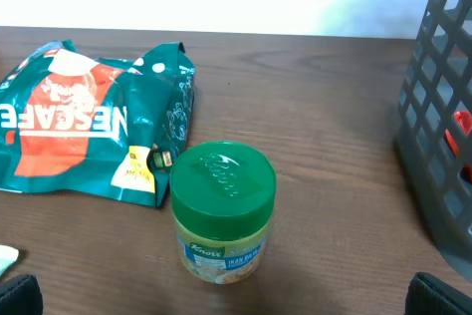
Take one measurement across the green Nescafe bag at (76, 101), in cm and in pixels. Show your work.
Actual size ≈ 12.4 cm
Endpoints: (67, 189), (81, 55)
Size in pixels = √((81 − 67)² + (189 − 55)²) = 135 px
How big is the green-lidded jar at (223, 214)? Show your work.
Actual size ≈ 9.9 cm
Endpoints: (223, 142), (223, 283)
Size in pixels = 283 − 142 = 141 px
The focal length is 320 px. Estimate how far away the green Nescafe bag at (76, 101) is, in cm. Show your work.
Distance = focal length × actual size / size in pixels = 320 × 12.4 / 135 = 29.4 cm
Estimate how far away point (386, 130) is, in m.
0.359
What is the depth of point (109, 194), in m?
0.284
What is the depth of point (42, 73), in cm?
29.5
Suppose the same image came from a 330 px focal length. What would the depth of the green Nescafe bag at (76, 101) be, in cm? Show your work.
Distance = focal length × actual size / size in pixels = 330 × 12.4 / 135 = 30.3 cm
